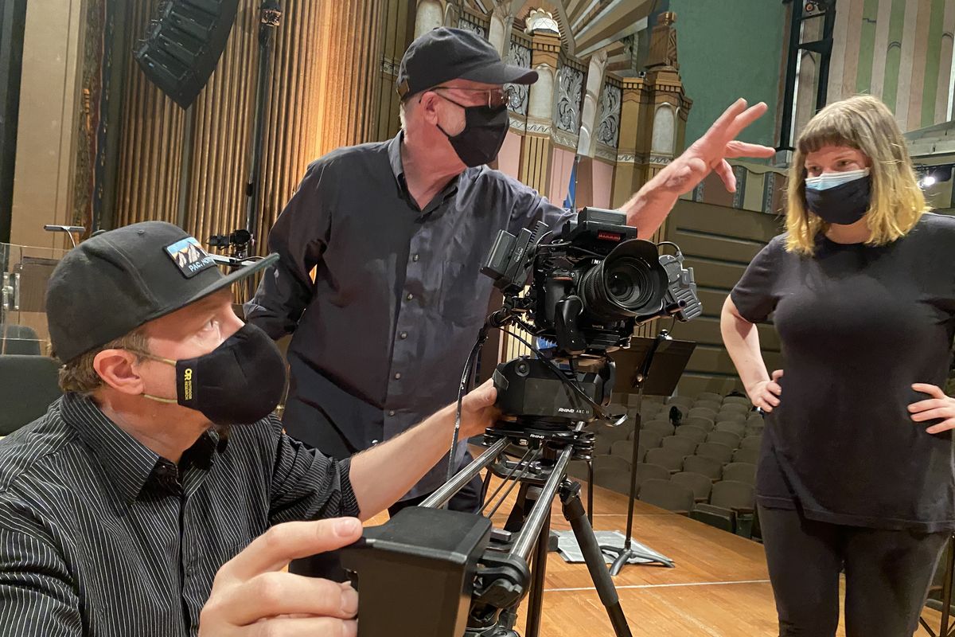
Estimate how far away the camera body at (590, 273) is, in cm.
122.5
